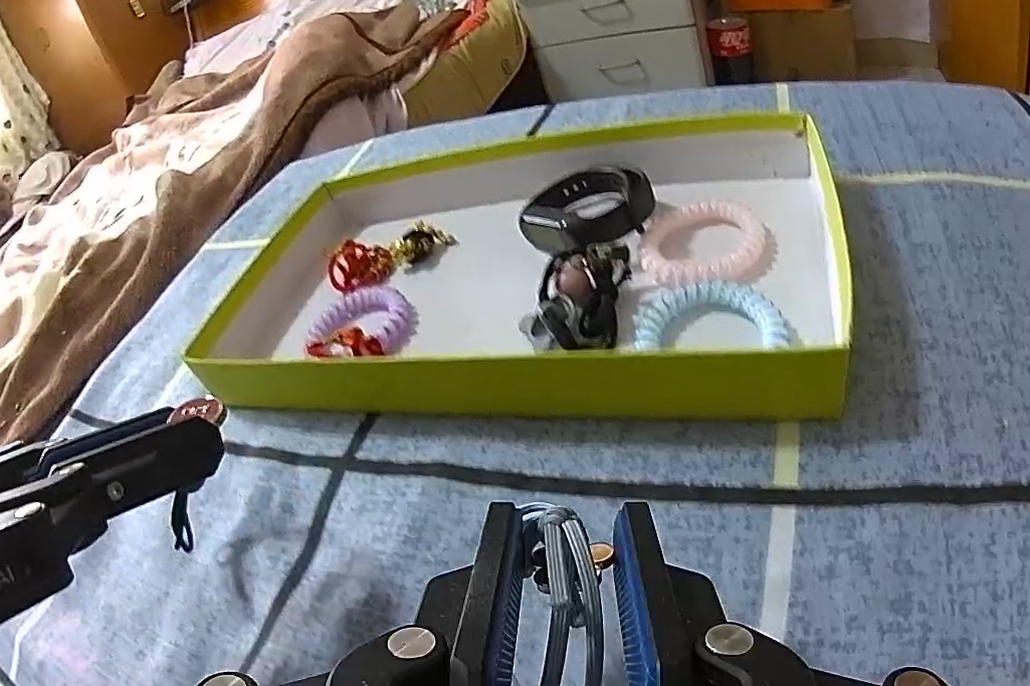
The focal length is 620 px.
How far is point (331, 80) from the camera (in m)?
0.810
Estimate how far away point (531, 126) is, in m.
0.381
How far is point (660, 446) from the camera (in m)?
0.190
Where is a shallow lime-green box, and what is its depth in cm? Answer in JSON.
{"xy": [262, 334], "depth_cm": 29.7}
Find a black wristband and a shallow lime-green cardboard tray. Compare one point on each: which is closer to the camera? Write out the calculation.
Black wristband: pixel (553, 221), depth: about 25.3 cm
Shallow lime-green cardboard tray: pixel (804, 380), depth: about 16.7 cm
Compare the depths: 16.7 < 25.3
Answer: shallow lime-green cardboard tray
